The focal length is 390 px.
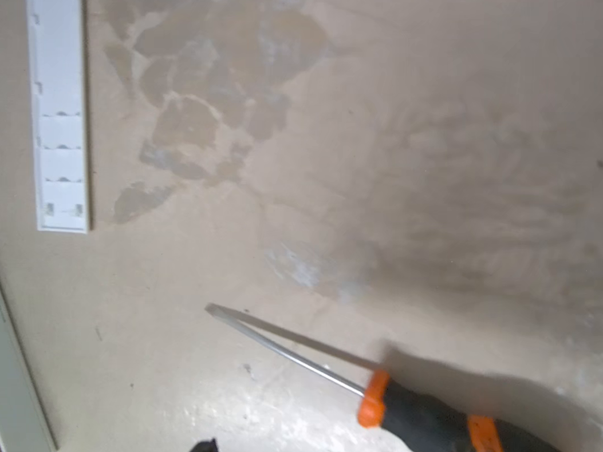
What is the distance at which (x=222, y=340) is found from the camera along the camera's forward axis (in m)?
0.166

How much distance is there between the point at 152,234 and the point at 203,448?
0.105 metres

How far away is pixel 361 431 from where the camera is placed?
14.7cm

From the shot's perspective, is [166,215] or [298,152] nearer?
[298,152]

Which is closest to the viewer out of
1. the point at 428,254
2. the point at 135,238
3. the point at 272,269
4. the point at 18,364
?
the point at 428,254

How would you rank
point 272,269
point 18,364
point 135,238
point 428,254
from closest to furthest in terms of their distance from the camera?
point 428,254
point 272,269
point 135,238
point 18,364

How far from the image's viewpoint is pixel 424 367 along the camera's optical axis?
13.9 centimetres

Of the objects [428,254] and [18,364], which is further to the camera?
[18,364]

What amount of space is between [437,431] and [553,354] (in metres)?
0.047

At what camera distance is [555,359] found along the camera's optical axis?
0.124m

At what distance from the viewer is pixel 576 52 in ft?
0.391

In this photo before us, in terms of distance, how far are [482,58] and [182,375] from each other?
16.8 centimetres

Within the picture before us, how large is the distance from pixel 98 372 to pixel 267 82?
0.485 ft

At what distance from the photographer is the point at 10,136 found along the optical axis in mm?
199

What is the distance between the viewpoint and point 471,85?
13.0 cm

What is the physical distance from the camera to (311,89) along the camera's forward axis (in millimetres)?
149

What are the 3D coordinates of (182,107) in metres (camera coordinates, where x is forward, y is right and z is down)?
(0.167, -0.048, -0.045)

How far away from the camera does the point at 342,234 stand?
0.482 feet

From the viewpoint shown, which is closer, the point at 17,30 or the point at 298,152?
the point at 298,152

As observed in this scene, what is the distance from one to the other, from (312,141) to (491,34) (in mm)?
69

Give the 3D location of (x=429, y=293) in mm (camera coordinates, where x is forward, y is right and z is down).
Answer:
(137, 47, 23)

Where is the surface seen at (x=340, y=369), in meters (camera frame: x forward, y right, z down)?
(0.149, 0.016, 0.054)

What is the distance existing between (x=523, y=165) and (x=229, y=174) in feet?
0.358
